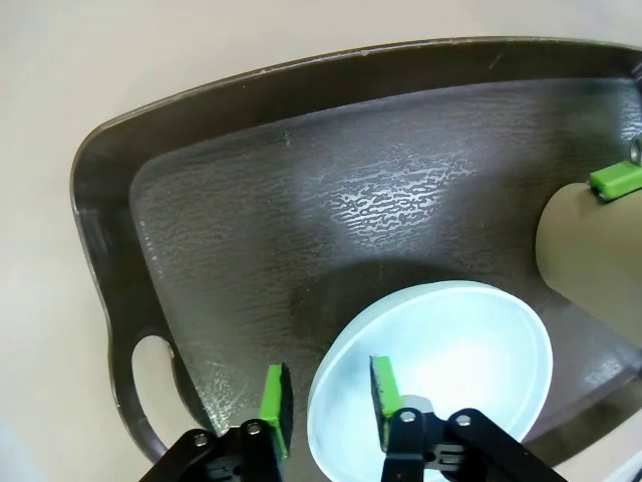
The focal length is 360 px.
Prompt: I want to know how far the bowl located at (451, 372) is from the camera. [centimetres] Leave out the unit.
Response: 15.8

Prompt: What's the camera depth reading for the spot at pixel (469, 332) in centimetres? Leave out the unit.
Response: 15.1

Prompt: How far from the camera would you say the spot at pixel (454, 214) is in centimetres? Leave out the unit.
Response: 18.3

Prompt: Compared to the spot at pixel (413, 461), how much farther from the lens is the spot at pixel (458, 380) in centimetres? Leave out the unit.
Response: 8.5

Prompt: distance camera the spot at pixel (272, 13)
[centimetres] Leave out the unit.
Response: 14.9

